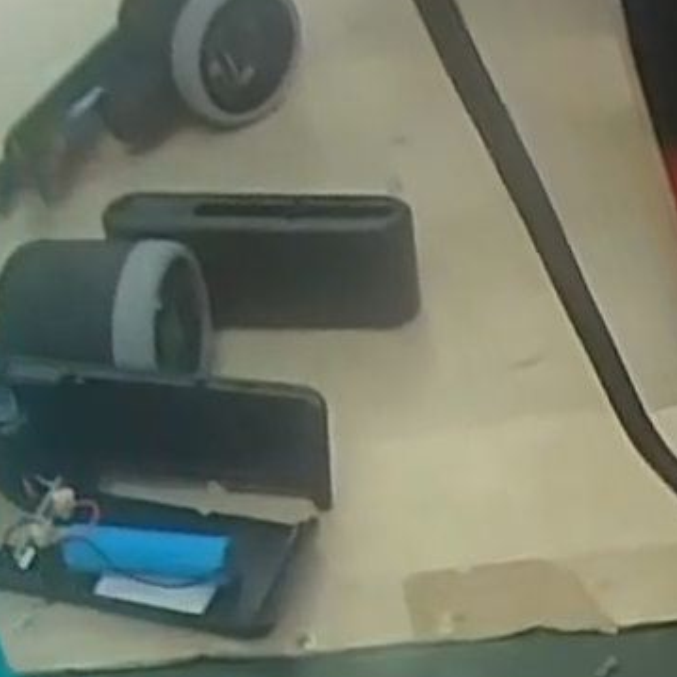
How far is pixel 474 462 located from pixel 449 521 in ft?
0.09

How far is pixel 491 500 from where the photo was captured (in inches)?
15.53

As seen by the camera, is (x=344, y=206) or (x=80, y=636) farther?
(x=344, y=206)

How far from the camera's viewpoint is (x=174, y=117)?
555mm

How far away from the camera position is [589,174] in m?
0.48

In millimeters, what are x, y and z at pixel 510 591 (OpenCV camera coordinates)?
(48, 70, 366)

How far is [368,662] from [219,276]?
0.489 feet

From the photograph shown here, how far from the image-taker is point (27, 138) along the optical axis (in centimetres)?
52.7

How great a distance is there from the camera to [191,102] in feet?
1.81

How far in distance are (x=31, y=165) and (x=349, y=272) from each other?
0.521 ft

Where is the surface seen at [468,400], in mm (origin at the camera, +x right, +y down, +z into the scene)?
(42, 20, 428)

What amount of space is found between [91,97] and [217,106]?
5.1 centimetres

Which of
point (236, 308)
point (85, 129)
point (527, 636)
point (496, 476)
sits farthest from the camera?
point (85, 129)

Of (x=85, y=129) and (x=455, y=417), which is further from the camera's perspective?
(x=85, y=129)

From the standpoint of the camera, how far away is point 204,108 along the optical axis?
55.4 cm

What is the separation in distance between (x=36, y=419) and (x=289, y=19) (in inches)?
8.75

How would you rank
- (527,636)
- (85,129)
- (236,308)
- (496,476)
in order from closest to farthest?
(527,636) < (496,476) < (236,308) < (85,129)

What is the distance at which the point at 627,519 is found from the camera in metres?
0.38

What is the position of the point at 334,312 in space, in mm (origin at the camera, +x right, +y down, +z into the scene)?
(-1, -9, 454)

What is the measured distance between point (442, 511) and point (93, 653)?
10.8cm

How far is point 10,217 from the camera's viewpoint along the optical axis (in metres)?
0.54

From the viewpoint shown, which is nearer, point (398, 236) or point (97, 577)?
point (97, 577)

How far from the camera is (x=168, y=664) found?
366mm
